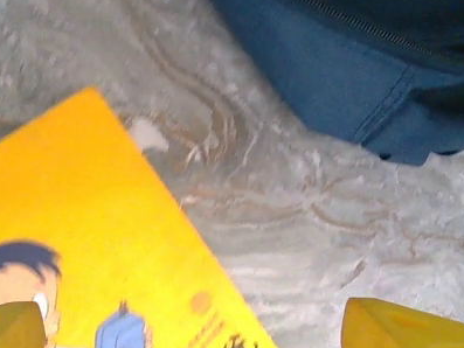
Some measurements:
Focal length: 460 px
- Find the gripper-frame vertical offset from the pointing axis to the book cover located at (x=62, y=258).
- 43 millimetres down.
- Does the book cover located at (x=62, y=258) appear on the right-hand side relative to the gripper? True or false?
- False.
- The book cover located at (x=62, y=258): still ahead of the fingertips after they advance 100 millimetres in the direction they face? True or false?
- False.
